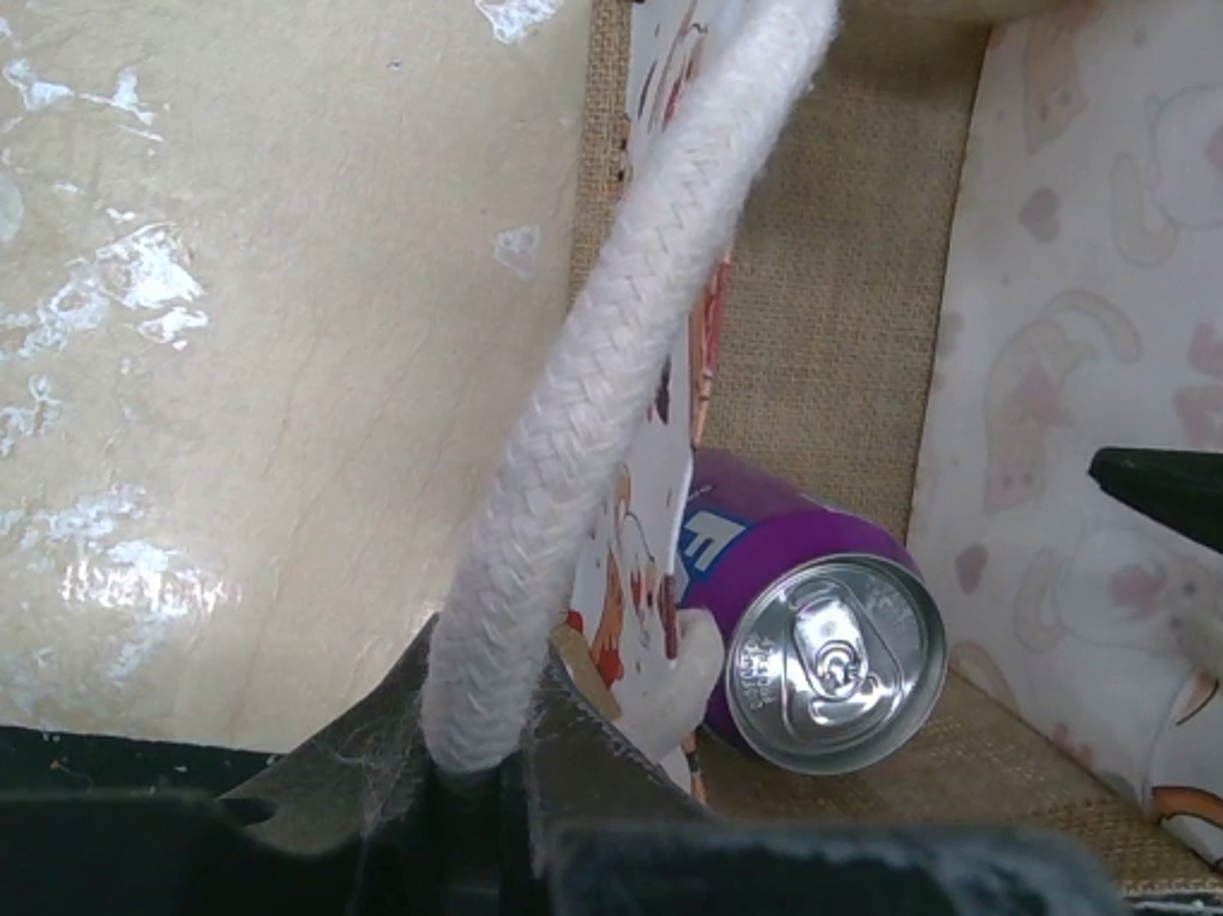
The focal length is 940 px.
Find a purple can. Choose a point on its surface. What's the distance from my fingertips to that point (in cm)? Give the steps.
Where the fingertips would meet: pixel (487, 632), depth ~ 14.8 cm
Purple can: pixel (823, 610), depth ~ 20.5 cm
Forward = object depth - fingertip depth = 20.5 - 14.8 = 5.7 cm
Right of the fingertips ~ 7.1 cm
Down from the fingertips ~ 0.5 cm
Total distance = sqrt(forward**2 + right**2 + down**2) = sqrt(5.7**2 + 7.1**2 + 0.5**2) = 9.1 cm
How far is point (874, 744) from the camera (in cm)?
21.3
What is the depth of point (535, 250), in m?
0.297
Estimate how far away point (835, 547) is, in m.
0.204
